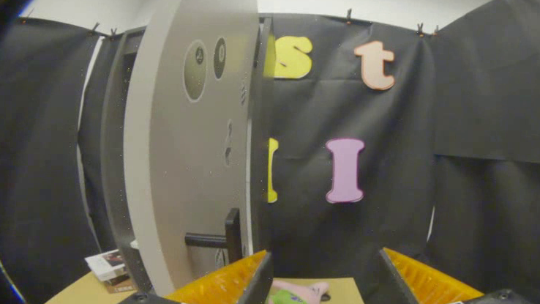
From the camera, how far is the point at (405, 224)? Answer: 85.3 cm
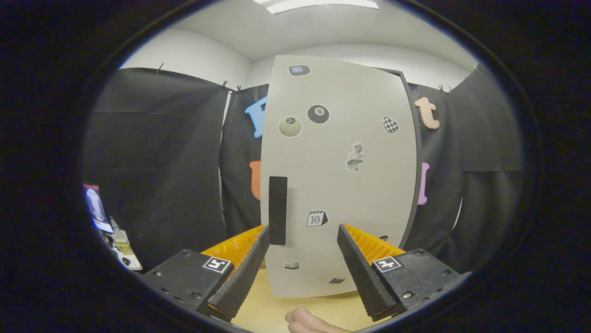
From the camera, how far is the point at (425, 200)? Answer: 66.2 cm
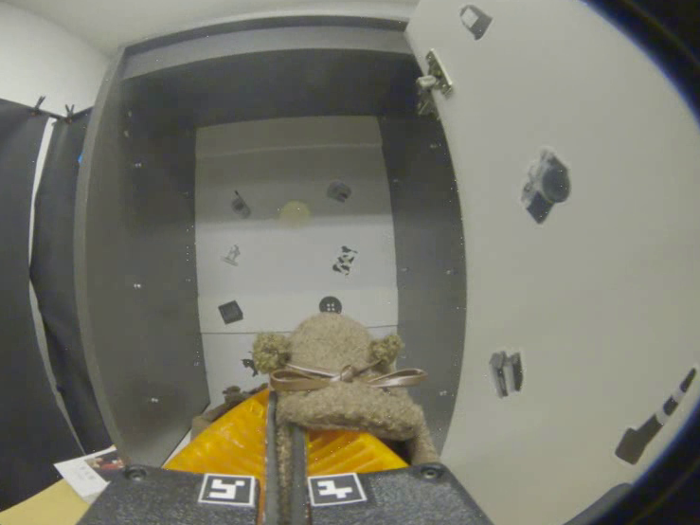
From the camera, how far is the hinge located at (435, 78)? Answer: 23.0 cm
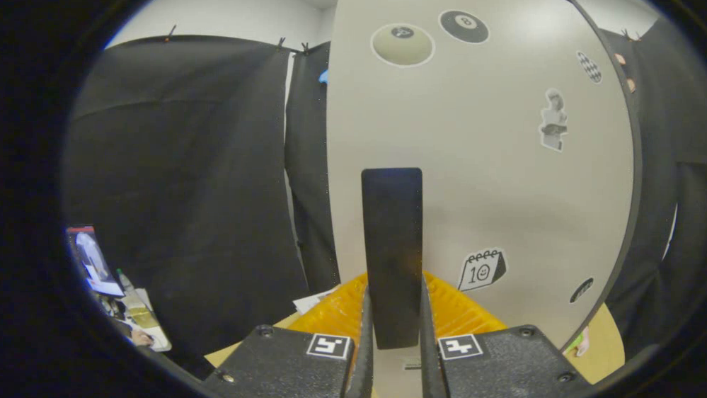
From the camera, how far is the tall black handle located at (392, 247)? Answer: 12.5 cm
